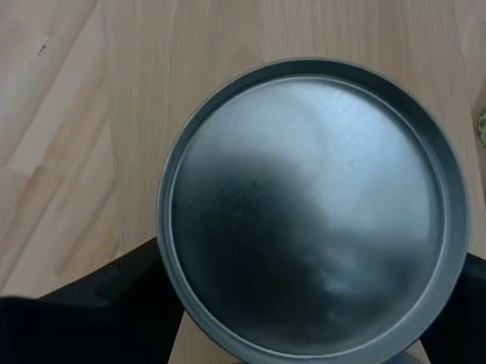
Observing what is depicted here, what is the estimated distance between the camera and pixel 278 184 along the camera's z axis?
80mm

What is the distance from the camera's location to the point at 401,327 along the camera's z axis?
0.224 ft

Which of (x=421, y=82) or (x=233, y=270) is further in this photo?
(x=421, y=82)

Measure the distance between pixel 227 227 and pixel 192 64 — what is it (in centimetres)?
10.9

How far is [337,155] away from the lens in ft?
0.261

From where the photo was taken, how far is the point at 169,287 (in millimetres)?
81

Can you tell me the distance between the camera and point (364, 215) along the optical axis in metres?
0.075

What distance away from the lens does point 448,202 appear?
7.2cm

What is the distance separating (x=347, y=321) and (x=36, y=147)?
31.7cm

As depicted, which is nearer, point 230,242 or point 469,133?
point 230,242

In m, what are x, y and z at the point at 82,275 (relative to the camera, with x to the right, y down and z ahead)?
(-0.139, 0.082, 0.295)

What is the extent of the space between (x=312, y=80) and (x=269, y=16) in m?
0.103

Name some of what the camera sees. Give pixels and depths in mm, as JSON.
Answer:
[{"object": "can", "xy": [312, 206], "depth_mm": 78}]

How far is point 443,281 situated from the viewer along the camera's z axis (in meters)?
0.070

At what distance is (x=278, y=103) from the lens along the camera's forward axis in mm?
84

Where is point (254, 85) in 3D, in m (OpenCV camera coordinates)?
(0.003, -0.025, 0.085)

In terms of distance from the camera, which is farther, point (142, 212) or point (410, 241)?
point (142, 212)

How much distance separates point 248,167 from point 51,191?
0.278 m
